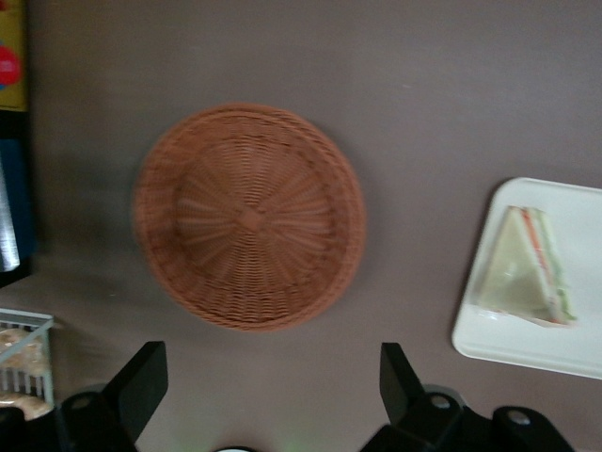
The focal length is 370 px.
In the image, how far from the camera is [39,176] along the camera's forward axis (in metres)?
0.518

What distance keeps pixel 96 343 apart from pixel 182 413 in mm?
185

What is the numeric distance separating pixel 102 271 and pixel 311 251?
0.323m

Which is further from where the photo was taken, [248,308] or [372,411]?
[372,411]

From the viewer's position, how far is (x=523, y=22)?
420 mm

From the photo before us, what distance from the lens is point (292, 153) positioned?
470 mm

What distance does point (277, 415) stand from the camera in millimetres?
599

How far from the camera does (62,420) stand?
96 millimetres

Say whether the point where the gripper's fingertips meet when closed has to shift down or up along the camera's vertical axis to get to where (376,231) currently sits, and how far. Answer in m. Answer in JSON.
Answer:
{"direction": "up", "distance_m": 0.052}

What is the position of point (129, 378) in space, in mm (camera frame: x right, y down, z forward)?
(-56, 48, 117)

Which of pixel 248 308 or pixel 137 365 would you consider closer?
pixel 137 365

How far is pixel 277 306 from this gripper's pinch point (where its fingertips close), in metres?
0.349

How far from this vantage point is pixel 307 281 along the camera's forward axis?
505 millimetres

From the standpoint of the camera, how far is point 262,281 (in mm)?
521

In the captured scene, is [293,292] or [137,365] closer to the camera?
[137,365]

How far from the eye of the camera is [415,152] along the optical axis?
46.9 centimetres

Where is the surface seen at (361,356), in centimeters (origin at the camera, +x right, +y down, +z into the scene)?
(8.9, 19.2, 55.7)

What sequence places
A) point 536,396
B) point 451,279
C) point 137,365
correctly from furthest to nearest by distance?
point 536,396, point 451,279, point 137,365

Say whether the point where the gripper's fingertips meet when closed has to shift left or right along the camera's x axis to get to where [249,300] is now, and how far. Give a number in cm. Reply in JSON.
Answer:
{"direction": "left", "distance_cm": 6.4}

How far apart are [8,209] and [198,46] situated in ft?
0.984

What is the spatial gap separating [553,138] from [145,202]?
52.2cm

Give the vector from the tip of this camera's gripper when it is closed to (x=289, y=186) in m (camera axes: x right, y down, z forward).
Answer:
(-0.007, -0.110, 0.319)

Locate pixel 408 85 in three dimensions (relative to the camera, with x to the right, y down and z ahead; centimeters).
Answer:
(12.9, -17.9, 44.7)

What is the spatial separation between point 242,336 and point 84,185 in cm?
31.8

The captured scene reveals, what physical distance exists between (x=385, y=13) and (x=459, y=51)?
0.099m

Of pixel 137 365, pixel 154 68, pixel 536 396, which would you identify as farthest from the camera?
pixel 536 396

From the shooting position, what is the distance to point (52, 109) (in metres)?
0.490
